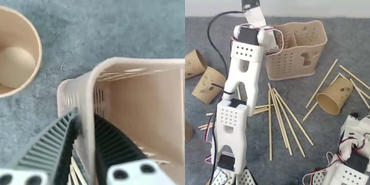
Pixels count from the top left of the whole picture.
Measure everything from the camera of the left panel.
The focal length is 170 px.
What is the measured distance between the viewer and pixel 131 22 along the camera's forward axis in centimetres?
25.5

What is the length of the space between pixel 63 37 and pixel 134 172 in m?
0.20

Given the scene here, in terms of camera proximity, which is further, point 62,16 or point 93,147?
point 62,16

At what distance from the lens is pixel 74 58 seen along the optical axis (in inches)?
9.51

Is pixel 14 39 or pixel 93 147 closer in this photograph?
pixel 93 147

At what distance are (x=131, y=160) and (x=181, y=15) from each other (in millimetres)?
270

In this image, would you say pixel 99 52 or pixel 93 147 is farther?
pixel 99 52

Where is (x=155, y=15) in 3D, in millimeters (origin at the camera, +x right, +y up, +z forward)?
(93, 115, 262)

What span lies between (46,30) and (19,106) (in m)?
0.10

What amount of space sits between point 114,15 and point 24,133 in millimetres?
201

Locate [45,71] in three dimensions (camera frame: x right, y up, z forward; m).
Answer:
(-0.062, 0.027, 0.232)

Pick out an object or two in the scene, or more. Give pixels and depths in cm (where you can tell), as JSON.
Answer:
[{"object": "plain cup", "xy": [6, 52], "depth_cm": 21.7}, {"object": "basket", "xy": [139, 100]}]

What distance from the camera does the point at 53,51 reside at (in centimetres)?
23.5

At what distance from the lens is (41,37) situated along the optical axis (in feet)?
0.77

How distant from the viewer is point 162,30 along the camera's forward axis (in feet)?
0.88

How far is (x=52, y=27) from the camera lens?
0.770 ft

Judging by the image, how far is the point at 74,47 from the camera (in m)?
0.24

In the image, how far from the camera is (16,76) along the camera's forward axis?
22.3 centimetres
